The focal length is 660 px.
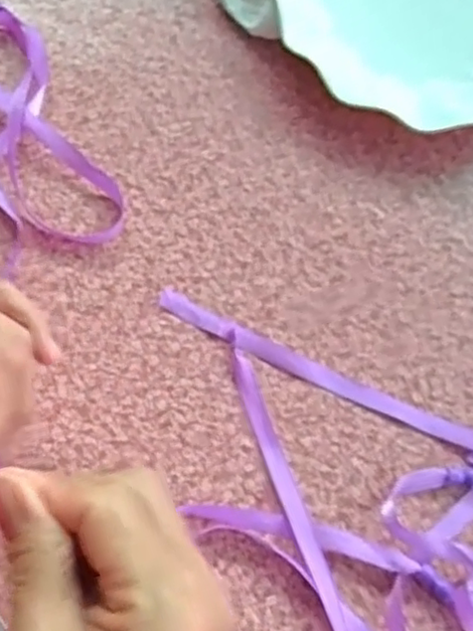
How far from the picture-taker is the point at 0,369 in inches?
8.83

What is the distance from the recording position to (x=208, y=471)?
0.331 meters

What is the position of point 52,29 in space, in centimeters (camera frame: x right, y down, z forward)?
(-11.5, -17.8, 39.0)

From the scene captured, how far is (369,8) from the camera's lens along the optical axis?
1.397ft

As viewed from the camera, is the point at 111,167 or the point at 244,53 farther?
the point at 244,53

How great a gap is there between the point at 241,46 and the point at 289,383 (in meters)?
0.212

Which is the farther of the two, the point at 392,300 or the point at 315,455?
the point at 392,300

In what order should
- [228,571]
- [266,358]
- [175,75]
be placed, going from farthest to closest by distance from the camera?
[175,75] → [266,358] → [228,571]

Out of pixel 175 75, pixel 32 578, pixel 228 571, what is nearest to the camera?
pixel 32 578

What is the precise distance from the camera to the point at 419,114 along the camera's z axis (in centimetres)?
40.4

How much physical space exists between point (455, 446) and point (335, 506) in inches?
2.79

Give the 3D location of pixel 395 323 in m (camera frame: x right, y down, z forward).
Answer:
(0.083, 0.004, 0.375)

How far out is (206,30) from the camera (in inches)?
16.24

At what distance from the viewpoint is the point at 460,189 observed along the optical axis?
409 mm

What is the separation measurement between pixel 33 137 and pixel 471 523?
0.308m

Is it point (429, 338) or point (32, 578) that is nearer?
point (32, 578)

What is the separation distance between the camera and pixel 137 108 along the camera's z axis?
0.384m

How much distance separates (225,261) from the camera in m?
0.367

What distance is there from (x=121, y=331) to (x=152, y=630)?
17.7cm

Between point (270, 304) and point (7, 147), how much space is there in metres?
0.173

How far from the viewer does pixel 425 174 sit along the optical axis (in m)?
0.409

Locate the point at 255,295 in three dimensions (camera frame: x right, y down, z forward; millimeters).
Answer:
(8, -11, 365)

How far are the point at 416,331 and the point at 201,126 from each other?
0.169m
